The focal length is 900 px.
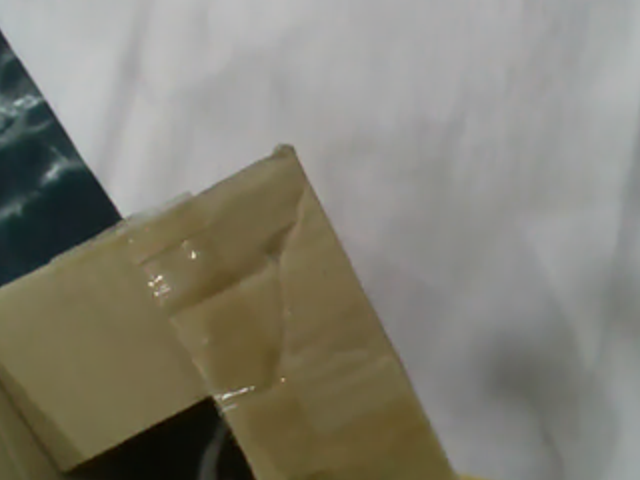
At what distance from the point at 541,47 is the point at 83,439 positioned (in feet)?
0.843

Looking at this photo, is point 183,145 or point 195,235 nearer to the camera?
point 195,235

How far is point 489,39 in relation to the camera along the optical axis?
394mm

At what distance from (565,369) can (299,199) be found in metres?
0.187

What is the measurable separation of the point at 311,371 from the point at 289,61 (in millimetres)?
200

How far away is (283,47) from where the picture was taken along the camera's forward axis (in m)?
0.399

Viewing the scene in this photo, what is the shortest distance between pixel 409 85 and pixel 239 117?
0.249 ft

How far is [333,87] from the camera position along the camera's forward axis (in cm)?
39.7

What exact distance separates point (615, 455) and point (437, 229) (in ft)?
0.396

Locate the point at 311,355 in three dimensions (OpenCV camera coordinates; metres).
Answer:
(-0.002, 0.030, 0.235)

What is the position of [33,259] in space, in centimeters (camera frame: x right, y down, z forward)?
(-12.6, 0.8, 39.7)

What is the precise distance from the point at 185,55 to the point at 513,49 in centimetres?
14.4

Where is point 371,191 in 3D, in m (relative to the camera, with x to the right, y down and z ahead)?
(0.022, -0.021, 0.393)

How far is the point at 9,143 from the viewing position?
1.318ft

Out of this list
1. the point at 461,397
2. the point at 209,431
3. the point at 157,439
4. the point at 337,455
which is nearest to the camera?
the point at 337,455

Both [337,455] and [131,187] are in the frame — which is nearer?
[337,455]

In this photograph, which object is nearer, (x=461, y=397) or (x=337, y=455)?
(x=337, y=455)

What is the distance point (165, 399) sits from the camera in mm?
246

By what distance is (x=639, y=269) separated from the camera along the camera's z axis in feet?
1.261

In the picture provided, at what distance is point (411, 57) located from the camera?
0.396 m

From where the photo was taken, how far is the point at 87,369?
248mm

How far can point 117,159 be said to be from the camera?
0.399 m

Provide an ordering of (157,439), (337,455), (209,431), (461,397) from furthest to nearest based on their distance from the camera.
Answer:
1. (461,397)
2. (209,431)
3. (157,439)
4. (337,455)
